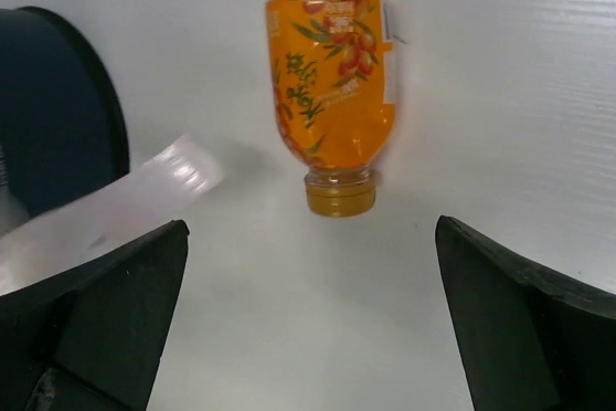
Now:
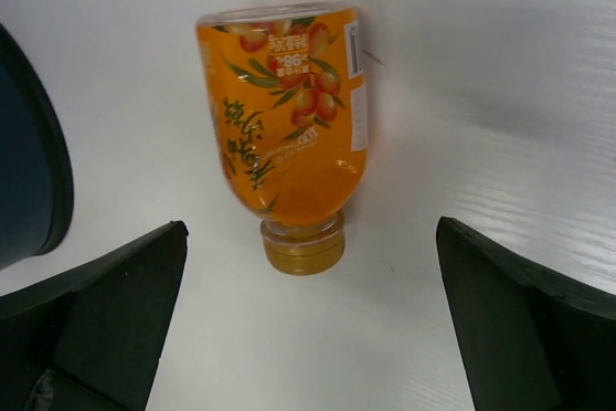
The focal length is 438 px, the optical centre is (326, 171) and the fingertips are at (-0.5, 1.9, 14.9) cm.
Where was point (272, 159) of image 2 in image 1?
[322, 102]
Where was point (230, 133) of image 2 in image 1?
[289, 81]
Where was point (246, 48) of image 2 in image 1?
[308, 10]
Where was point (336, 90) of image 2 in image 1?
[373, 49]
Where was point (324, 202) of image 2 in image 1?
[360, 149]
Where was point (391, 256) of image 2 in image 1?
[415, 211]
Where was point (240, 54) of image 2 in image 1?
[302, 16]
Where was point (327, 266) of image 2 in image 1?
[360, 211]
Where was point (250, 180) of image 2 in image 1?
[303, 120]
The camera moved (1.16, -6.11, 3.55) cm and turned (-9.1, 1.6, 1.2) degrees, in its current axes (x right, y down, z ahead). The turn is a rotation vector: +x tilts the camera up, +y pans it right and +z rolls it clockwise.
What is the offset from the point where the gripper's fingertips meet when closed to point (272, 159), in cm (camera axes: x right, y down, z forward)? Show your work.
Same point in image 1: (322, 102)
Lens distortion: small
With the camera's turn undone = (322, 102) rotated by (9.1, -1.6, -1.2) degrees = (307, 28)
Disparity in y = 28 - 159 = -131 px
Pixels from centre = 28 - 171 = -143 px
Depth = (focal length × move down - pixels from centre × move ahead) / disparity = (438 × (-6.11) - (-143) × 3.55) / (-131) = (-2676.18 - (-507.65)) / (-131) = -2168.53 / (-131) = 16.6 cm
Right of the camera = (x - centre x) × depth / focal length = (272 - 326) × 16.6 / 438 = -2.0 cm
Down from the camera = (y - centre y) × depth / focal length = (159 - 171) × 16.6 / 438 = -0.5 cm
Offset = (right, down, depth) - fingertips = (-2.0, -0.5, 16.6) - (-0.5, 1.9, 14.9) = (-1.5, -2.4, 1.7) cm
Is that point where the fingertips would close? no
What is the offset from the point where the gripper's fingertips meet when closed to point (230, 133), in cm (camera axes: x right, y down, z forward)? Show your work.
Same point in image 1: (289, 81)
Lens distortion: small
With the camera's turn undone = (289, 81) rotated by (9.1, -1.6, -1.2) degrees = (272, 6)
Disparity in y = 6 - 133 = -127 px
Pixels from centre = 6 - 171 = -165 px
Depth = (focal length × move down - pixels from centre × move ahead) / disparity = (438 × (-6.11) - (-165) × 3.55) / (-127) = (-2676.18 - (-585.75)) / (-127) = -2090.43 / (-127) = 16.5 cm
Right of the camera = (x - centre x) × depth / focal length = (230 - 326) × 16.5 / 438 = -3.6 cm
Down from the camera = (y - centre y) × depth / focal length = (133 - 171) × 16.5 / 438 = -1.4 cm
Offset = (right, down, depth) - fingertips = (-3.6, -1.4, 16.5) - (-0.5, 1.9, 14.9) = (-3.1, -3.3, 1.6) cm
Is that point where the fingertips would close? no
